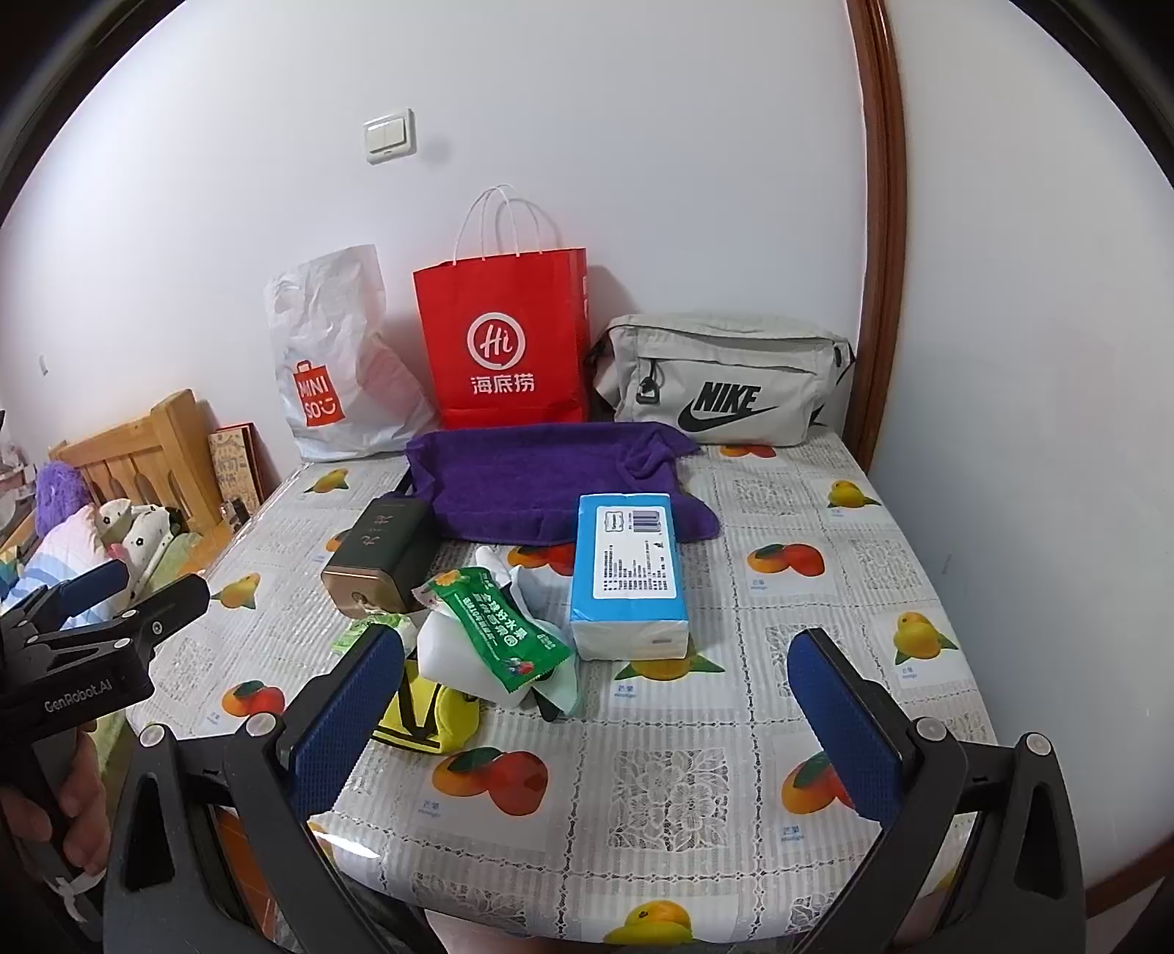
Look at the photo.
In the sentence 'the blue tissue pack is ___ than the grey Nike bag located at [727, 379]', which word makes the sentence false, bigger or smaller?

bigger

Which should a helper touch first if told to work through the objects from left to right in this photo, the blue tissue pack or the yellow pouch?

the yellow pouch

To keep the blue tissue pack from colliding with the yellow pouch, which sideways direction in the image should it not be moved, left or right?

left

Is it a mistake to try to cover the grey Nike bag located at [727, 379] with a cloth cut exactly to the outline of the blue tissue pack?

yes

